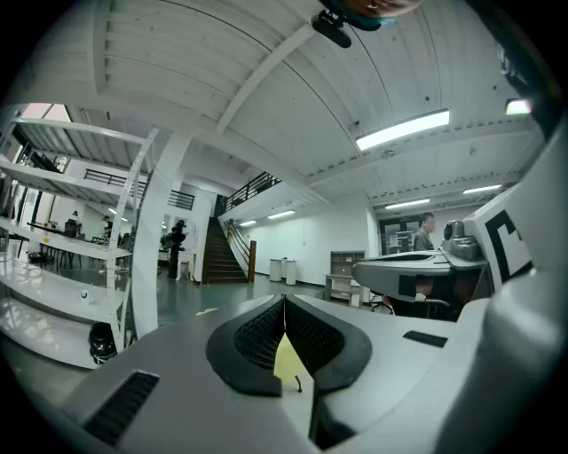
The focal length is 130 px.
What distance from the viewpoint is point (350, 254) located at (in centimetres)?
308.8

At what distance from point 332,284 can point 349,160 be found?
291.6cm

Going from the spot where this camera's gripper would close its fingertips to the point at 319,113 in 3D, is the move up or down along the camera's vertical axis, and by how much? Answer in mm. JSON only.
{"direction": "up", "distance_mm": 1579}

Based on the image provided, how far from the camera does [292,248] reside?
4.413 meters

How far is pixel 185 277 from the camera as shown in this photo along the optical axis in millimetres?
3240

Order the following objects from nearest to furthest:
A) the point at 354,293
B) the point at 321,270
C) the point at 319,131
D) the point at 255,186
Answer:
the point at 319,131, the point at 354,293, the point at 321,270, the point at 255,186

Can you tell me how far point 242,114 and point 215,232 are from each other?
5061 mm

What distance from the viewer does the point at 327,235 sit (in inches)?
144.34

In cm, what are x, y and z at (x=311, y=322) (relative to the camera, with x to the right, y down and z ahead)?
(1.8, 6.0, 7.4)

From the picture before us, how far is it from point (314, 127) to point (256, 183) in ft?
12.191

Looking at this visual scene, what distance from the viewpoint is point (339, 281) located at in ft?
10.214

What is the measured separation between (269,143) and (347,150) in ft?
4.394

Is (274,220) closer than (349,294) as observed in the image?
No

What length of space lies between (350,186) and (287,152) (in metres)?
1.874

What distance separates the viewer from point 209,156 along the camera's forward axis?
581.4 centimetres

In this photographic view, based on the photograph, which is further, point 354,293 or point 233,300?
point 354,293

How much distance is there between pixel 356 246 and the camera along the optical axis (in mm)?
3069

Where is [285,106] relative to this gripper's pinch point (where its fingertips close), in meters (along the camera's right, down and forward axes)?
(0.019, -1.621, 1.264)

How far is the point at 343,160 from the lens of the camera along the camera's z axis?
2265 mm

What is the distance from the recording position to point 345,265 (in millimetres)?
3110

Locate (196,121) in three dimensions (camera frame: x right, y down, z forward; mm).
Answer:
(-1179, -1464, 1340)

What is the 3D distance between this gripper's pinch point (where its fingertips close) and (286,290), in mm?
3485

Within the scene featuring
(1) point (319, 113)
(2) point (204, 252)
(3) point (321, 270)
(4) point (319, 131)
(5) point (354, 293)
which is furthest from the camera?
(3) point (321, 270)

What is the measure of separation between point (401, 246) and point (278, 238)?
470.2 cm

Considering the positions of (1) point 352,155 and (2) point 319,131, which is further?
(1) point 352,155

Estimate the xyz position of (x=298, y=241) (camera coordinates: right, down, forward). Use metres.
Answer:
(0.499, 0.439, 4.294)

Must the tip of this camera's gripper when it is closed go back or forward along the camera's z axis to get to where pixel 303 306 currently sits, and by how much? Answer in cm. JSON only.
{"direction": "back", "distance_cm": 2.3}
